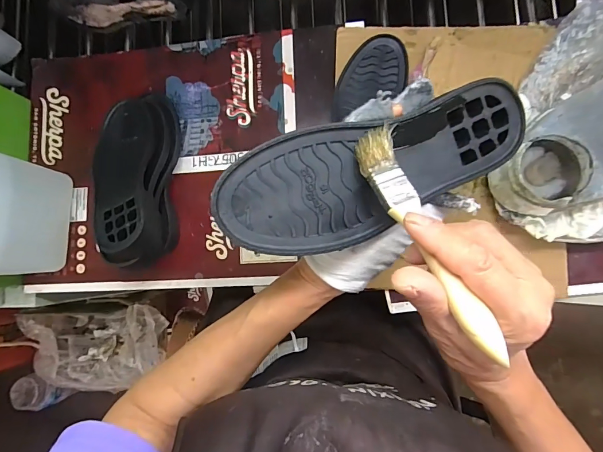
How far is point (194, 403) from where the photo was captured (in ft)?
0.990

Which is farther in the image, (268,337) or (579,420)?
(579,420)

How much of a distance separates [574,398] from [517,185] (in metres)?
1.126

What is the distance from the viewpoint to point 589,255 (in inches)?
16.25

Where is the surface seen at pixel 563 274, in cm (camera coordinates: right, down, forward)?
(29.0, 5.3, 40.6)

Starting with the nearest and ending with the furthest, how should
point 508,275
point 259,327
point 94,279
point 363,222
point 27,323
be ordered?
point 508,275 < point 363,222 < point 259,327 < point 94,279 < point 27,323

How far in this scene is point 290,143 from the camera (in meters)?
0.225

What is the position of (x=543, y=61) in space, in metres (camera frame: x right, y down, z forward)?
(0.271, -0.185, 0.408)

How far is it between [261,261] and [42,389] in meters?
1.107

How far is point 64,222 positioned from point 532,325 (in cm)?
52.0

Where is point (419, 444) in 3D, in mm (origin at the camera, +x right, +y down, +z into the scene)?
(65, 119, 203)

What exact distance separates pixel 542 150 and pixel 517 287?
0.260 m

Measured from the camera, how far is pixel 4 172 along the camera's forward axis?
1.272 ft

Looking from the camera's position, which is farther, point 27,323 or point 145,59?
point 27,323

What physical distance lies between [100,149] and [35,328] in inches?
34.56

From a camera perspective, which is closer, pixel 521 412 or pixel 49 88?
pixel 521 412

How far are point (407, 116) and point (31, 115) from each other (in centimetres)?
53.4

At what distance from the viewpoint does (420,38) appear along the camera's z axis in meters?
0.446

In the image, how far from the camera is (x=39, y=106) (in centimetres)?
51.5

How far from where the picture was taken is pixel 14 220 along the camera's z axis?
1.316 feet

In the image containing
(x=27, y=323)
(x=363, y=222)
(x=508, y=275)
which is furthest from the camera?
(x=27, y=323)

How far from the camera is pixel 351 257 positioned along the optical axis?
257 mm

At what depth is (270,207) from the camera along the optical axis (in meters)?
0.228
